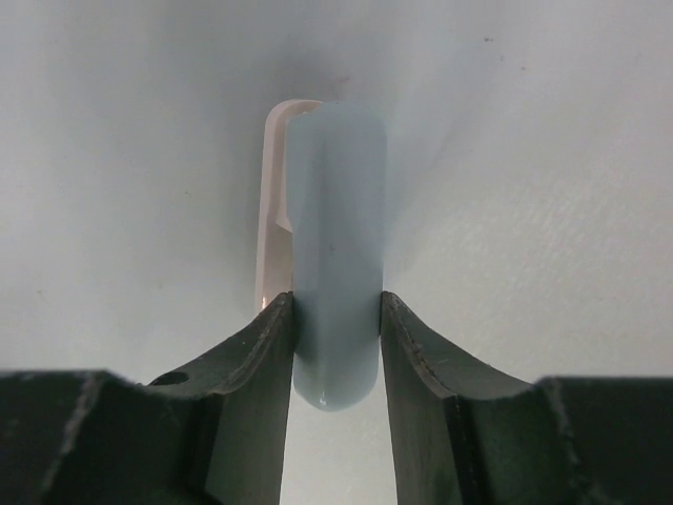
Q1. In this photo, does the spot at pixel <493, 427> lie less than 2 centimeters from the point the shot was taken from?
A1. no

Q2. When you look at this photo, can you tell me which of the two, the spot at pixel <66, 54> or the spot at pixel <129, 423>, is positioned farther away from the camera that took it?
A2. spot at pixel <66, 54>

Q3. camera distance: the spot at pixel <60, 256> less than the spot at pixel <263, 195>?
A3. no

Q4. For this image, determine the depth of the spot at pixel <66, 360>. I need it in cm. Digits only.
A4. 22.1

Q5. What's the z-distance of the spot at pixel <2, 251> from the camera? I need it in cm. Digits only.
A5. 20.4

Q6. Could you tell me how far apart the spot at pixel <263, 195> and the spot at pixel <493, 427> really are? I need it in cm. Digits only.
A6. 12.4

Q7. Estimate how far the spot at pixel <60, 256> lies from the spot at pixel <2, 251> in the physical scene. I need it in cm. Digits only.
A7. 3.3

